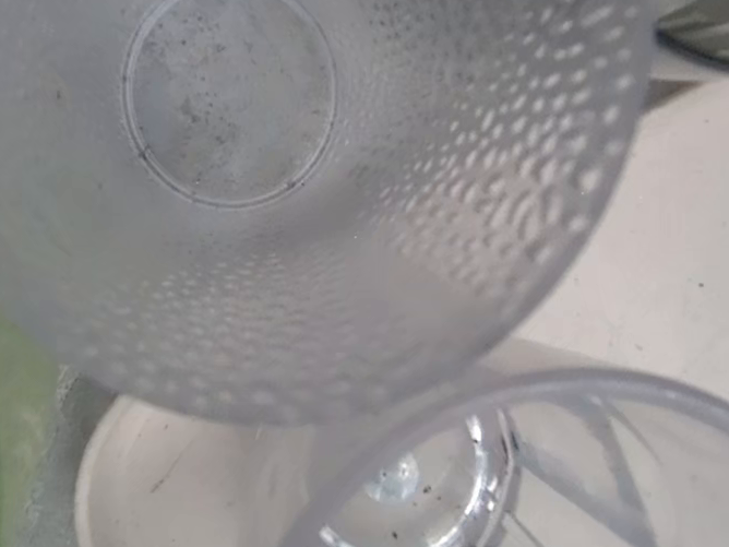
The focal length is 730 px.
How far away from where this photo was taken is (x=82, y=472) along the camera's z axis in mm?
156

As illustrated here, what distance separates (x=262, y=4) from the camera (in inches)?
6.46

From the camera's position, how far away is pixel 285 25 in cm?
16.6

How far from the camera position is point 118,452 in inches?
6.52

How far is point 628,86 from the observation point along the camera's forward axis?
0.260 ft

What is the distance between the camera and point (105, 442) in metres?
0.158

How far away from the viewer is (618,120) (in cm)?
8.0
